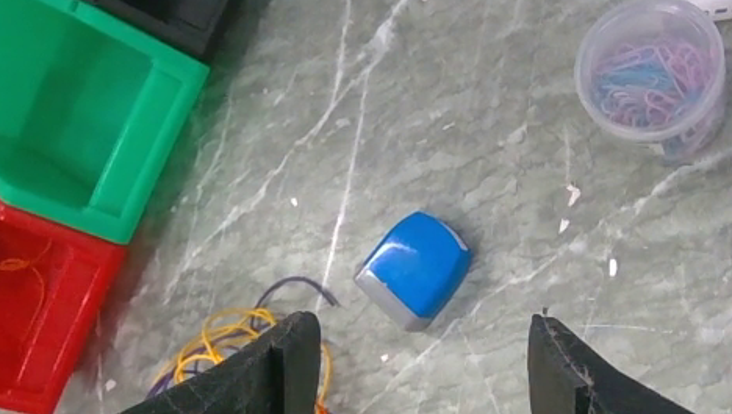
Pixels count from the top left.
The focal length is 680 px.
pixel (379, 155) vs pixel (674, 324) nearer - pixel (674, 324)
pixel (363, 210) depth (from camera) - 15.1 in
shallower of pixel (477, 75) and pixel (685, 336) - pixel (685, 336)
